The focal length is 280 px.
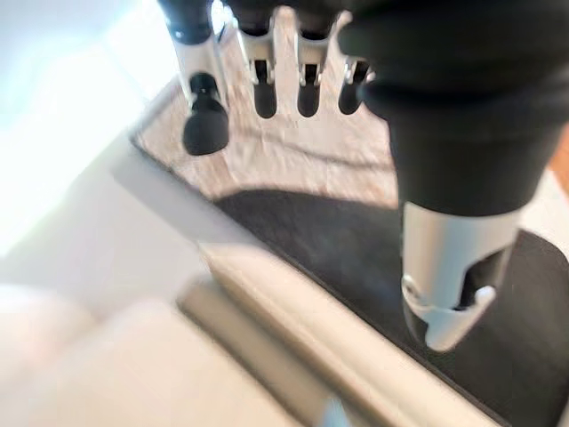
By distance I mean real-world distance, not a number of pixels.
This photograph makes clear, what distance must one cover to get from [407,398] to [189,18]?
0.368 metres

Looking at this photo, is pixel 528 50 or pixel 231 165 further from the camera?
pixel 231 165

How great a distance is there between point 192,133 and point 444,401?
0.372 m

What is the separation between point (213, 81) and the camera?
10.3 centimetres

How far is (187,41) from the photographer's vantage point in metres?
0.092

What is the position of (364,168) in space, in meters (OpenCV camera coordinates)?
(0.184, -0.151, 0.689)

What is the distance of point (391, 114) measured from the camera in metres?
0.058

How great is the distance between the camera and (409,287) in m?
0.088

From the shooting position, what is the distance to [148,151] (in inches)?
34.17

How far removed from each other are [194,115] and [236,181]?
2.190ft

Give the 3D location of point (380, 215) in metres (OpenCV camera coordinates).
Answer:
(0.209, -0.032, 0.649)

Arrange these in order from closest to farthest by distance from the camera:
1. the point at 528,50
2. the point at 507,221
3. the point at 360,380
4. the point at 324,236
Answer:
the point at 528,50 < the point at 507,221 < the point at 360,380 < the point at 324,236

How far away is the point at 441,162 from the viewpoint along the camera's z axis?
0.198 feet

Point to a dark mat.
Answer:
(374, 268)

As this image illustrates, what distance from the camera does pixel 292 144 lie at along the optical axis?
74.8cm

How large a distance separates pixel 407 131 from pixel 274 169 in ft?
2.297

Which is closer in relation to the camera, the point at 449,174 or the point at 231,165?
the point at 449,174

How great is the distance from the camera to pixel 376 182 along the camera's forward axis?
67.3 cm
